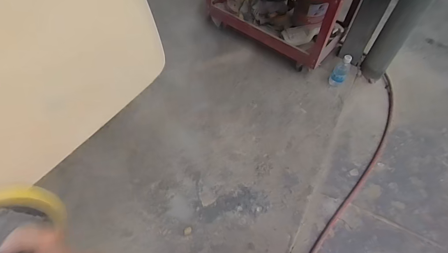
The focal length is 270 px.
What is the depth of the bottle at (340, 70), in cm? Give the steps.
Opposite edges: (350, 55), (332, 85)
True size: about 16.3 cm
Size in pixels = sqrt((350 - 332)^2 + (85 - 55)^2) = 35 px
Depth = focal length * true size / size in pixels = 270 * 16.3 / 35 = 125.7 cm
